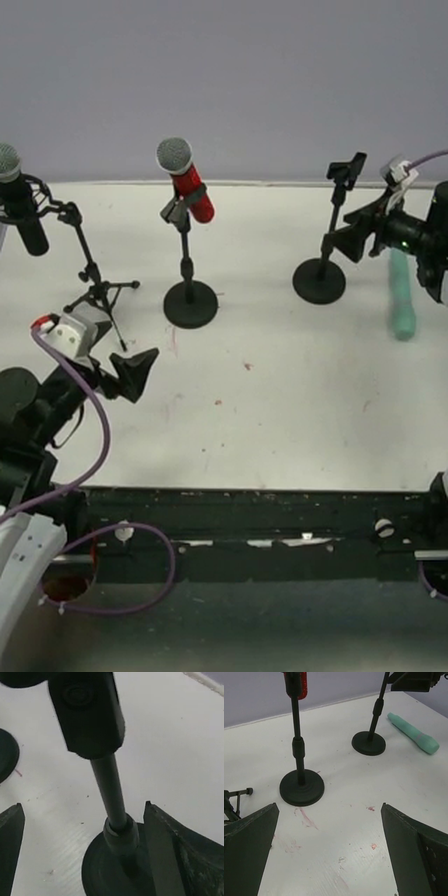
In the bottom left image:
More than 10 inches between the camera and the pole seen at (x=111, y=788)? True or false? False.
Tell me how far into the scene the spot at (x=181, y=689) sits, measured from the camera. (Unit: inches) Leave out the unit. 17.6
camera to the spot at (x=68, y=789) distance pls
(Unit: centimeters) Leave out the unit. 38.1
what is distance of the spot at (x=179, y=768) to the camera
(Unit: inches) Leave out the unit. 14.9
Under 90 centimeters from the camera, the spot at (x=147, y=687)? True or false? True.
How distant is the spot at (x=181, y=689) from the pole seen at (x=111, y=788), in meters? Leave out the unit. 0.359
